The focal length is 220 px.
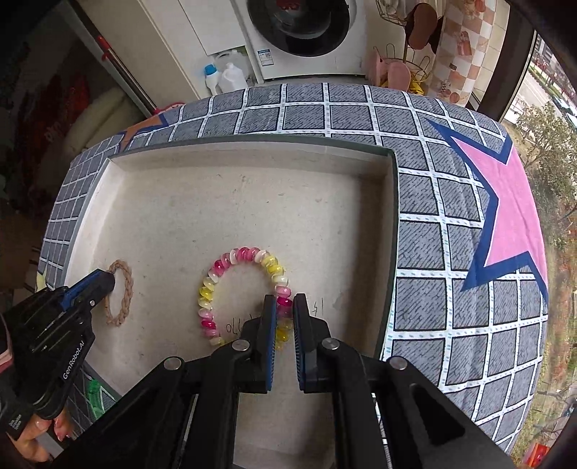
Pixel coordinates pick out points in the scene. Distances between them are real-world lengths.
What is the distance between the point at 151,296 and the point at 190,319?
0.044 meters

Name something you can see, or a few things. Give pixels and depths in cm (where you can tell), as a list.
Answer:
- grey checked cloth [451, 217]: 12.7 cm
- coil bracelet [220, 274]
- rope bracelet [122, 299]
- tray [252, 152]: 15.1 cm

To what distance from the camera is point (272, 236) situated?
146 millimetres

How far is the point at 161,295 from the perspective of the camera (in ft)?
0.491

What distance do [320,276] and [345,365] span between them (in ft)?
0.238

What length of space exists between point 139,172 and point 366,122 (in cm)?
23.7

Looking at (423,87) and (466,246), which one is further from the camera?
(423,87)

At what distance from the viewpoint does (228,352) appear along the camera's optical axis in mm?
71

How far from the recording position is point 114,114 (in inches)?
28.89

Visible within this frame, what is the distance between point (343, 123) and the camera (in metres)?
0.167

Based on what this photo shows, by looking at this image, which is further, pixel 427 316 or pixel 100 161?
pixel 100 161

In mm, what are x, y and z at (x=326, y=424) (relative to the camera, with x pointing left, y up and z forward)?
(-27, -111, 103)

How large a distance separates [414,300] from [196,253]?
15.3 cm

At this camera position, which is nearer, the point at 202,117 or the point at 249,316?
the point at 249,316

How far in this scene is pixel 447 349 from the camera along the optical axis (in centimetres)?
10.2

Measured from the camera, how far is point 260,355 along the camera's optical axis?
0.071 m

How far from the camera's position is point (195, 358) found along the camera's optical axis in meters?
0.131

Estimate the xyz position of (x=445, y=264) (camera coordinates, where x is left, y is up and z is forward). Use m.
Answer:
(-0.109, -0.012, 0.119)
